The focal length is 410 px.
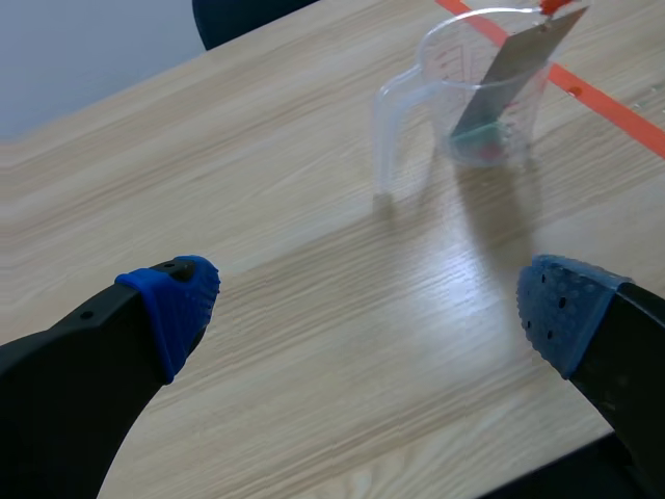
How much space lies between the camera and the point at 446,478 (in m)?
0.215

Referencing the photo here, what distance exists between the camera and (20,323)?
35.6cm

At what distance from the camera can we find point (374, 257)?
0.999ft

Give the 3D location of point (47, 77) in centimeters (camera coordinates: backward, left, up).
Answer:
(-63.3, 45.2, 28.3)

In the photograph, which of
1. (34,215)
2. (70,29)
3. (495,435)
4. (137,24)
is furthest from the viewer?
(137,24)

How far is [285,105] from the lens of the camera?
0.444 m

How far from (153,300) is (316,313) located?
8.06 inches

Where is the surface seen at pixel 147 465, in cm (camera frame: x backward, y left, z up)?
(-25.9, 12.1, -13.3)

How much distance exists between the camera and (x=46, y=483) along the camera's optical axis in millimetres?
66

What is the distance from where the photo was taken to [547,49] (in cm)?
26.2

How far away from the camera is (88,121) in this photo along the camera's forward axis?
21.04 inches

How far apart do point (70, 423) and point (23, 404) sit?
0.036ft

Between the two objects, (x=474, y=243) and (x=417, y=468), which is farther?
(x=474, y=243)

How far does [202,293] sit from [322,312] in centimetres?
18.8

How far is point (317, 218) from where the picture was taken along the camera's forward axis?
0.340m

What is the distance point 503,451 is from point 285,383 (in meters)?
0.135

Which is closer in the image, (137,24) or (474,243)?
(474,243)
